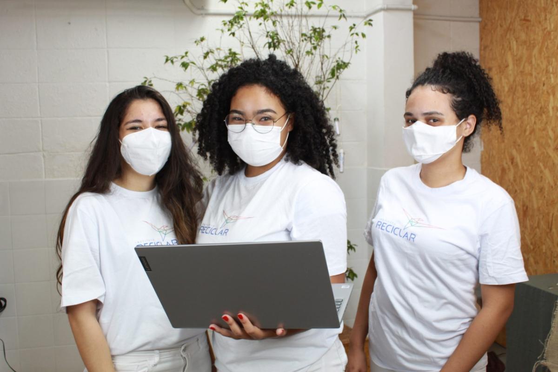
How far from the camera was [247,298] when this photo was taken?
1164 mm

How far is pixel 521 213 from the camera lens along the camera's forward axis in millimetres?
3129

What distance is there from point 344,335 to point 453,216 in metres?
1.78

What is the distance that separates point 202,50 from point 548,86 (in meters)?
2.09

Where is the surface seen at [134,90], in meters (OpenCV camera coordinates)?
(-0.46, -0.31, 1.58)

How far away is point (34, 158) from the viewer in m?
2.99

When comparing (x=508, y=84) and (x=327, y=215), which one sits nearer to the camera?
(x=327, y=215)

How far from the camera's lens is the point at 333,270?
130 cm

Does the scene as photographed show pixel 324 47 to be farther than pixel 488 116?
Yes

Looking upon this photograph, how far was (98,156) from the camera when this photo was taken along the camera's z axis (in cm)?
155

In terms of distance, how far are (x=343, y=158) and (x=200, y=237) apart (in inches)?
75.3

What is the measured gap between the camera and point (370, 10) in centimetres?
327

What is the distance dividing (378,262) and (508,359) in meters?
1.18

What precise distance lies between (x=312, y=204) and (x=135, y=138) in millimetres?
601

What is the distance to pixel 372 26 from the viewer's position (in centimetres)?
328

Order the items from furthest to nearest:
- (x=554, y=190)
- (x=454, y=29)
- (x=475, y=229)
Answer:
(x=454, y=29), (x=554, y=190), (x=475, y=229)

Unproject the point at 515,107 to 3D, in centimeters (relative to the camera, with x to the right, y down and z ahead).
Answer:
(151, -50, 315)

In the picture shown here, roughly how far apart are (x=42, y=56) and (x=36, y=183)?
2.51ft

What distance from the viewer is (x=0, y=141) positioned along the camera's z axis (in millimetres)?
2938

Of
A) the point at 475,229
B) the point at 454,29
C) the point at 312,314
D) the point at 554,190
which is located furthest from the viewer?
the point at 454,29

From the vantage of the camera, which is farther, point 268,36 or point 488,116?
point 268,36

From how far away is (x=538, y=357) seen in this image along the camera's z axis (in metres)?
1.93

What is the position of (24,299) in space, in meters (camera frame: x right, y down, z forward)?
(-1.55, 0.69, 3.00)
